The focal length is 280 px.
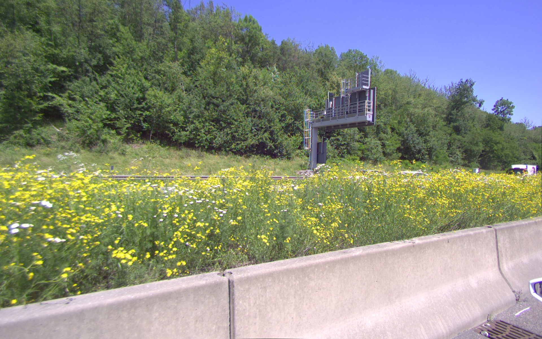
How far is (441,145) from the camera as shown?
62.3 metres

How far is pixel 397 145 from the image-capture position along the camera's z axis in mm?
54374

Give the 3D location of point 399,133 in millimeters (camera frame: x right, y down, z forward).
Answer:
(23977, -6951, 52589)

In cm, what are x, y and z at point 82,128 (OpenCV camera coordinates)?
(-1683, -361, 2454)

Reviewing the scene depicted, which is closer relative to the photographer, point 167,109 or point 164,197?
point 164,197

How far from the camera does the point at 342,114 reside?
27854 mm

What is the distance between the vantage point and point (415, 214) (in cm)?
280

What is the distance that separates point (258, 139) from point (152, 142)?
12140 millimetres

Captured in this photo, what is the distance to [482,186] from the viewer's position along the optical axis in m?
4.09

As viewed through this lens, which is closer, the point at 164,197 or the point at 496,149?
the point at 164,197

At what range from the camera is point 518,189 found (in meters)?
4.88

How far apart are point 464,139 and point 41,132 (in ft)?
268

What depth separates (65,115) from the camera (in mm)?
30333

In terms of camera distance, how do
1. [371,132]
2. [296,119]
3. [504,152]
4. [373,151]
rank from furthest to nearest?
[504,152], [371,132], [373,151], [296,119]

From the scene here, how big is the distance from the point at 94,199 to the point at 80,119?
108 ft

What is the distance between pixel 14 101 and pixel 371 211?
3060 cm

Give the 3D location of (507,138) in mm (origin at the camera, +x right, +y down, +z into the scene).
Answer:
(66729, -8960, 78960)

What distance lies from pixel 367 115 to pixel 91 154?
24.2 metres

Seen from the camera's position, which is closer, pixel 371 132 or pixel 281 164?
pixel 281 164

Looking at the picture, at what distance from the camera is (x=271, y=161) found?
109 feet

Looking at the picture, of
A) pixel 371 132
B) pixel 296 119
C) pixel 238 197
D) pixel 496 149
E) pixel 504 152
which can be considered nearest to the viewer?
pixel 238 197

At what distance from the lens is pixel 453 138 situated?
2592 inches

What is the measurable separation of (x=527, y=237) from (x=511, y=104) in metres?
102
